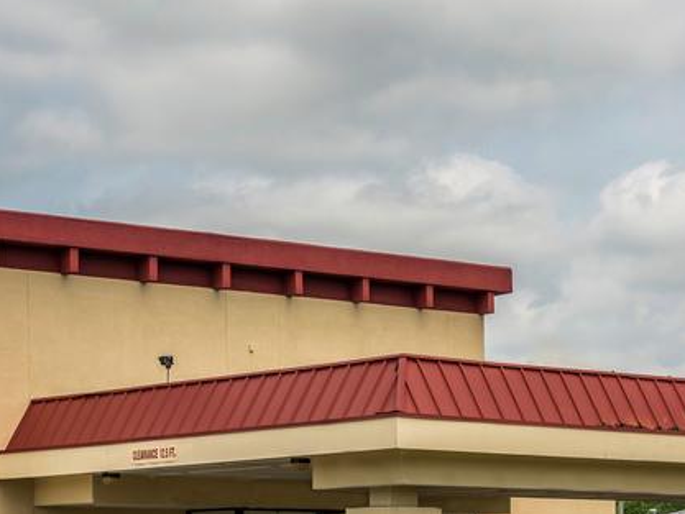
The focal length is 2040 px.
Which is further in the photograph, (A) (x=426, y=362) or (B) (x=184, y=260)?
(B) (x=184, y=260)

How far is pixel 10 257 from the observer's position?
37.4m

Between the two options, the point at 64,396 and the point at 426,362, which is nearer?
the point at 426,362

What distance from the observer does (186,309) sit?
130ft

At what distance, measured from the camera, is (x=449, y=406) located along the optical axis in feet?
95.5

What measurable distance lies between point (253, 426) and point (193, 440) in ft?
5.50

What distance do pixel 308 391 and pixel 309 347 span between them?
10.6m

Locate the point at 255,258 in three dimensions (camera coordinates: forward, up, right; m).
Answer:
(40.14, -0.03, -1.71)

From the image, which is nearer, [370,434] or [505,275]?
[370,434]

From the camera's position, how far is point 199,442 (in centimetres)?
3216

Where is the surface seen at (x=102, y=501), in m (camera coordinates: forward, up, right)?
(35.95, -4.30, -4.21)

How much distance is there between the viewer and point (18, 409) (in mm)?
37367

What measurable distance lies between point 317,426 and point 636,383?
17.8ft

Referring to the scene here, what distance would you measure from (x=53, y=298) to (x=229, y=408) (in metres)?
7.20

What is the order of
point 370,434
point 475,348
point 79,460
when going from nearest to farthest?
point 370,434 < point 79,460 < point 475,348

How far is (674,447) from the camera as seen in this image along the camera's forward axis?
1246 inches

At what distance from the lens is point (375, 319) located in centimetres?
4209

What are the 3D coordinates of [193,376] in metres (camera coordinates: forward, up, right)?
(39.61, -2.32, -2.89)

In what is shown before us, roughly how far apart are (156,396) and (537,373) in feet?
22.6

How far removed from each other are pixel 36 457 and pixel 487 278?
1168cm

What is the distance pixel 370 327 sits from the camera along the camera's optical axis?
4200 centimetres

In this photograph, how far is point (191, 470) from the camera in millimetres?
33100

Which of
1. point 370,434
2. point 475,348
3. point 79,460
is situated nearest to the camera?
point 370,434
